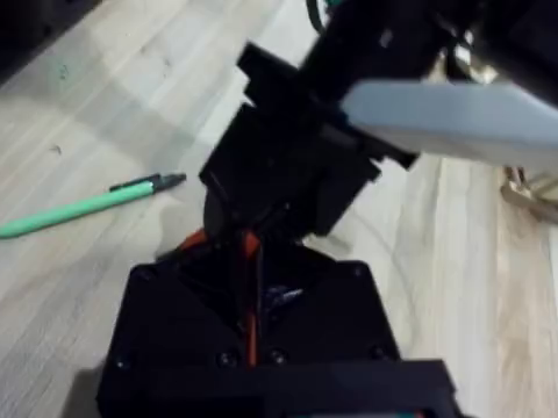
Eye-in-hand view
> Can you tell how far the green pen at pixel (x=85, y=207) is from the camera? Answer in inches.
12.1 in.
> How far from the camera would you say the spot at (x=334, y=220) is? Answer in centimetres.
27.0 cm.
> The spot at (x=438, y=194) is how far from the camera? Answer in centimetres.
52.8 cm.
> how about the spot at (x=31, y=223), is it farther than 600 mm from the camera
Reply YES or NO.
NO.
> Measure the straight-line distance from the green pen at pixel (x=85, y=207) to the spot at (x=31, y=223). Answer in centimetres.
3.8 cm.
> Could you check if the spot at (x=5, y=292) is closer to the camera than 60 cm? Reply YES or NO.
YES.
